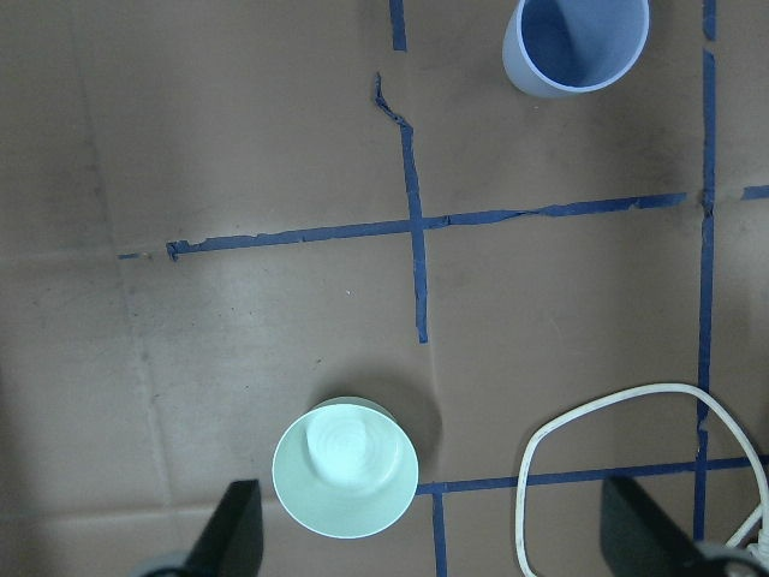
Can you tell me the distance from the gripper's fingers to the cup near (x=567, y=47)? 37.7 centimetres
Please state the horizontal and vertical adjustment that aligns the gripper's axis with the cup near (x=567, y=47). right: 12.4 centimetres, up: 21.7 centimetres
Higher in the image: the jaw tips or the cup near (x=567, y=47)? the cup near (x=567, y=47)
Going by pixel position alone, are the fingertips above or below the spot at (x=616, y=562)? above
